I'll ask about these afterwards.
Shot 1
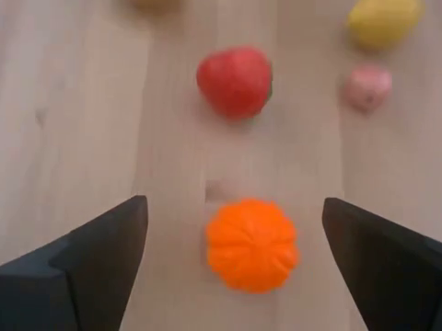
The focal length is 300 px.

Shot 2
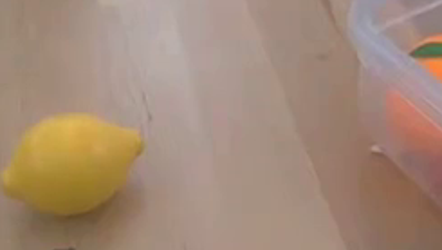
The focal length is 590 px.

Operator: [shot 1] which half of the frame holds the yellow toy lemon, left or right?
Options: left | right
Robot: right
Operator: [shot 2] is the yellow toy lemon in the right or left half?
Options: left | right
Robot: left
